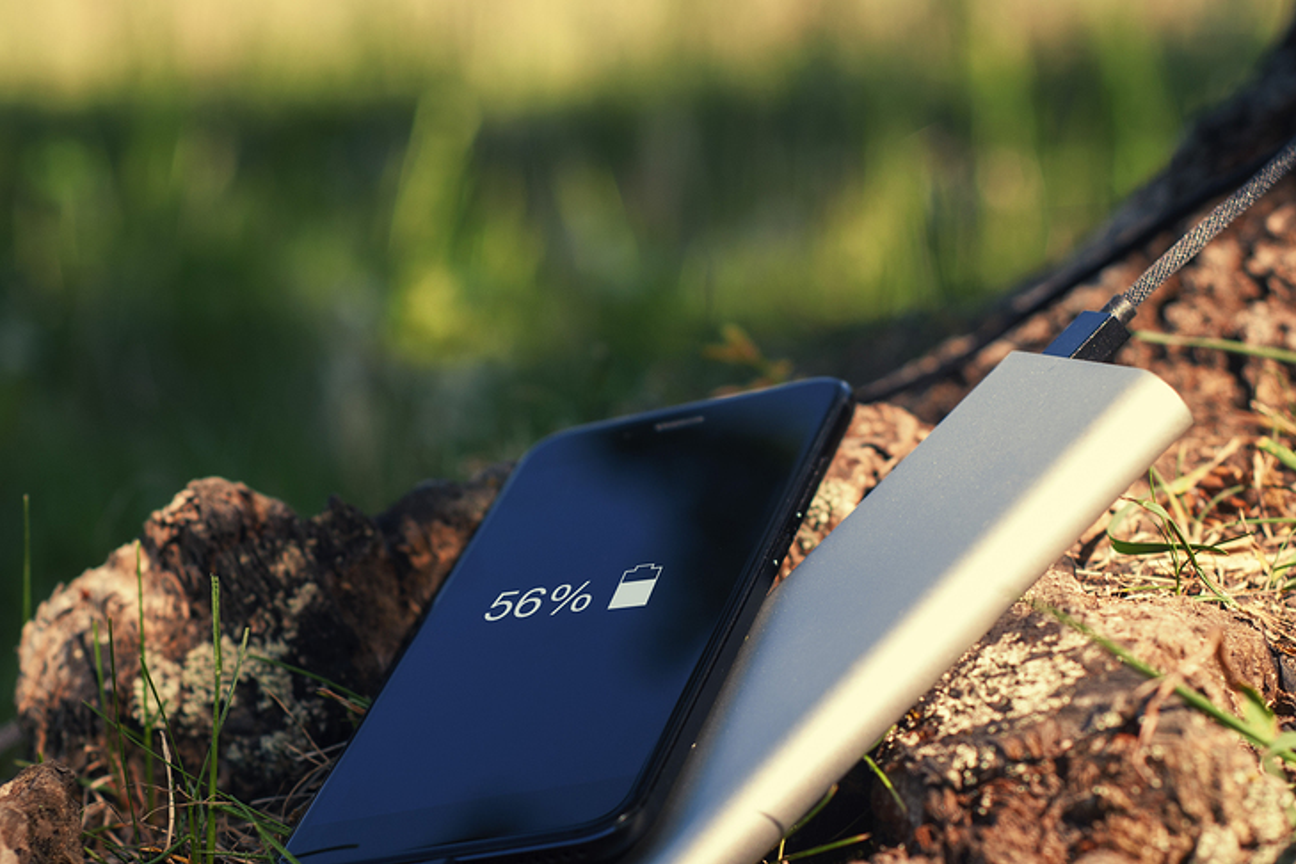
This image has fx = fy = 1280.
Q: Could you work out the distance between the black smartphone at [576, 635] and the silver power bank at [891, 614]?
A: 6.8 cm
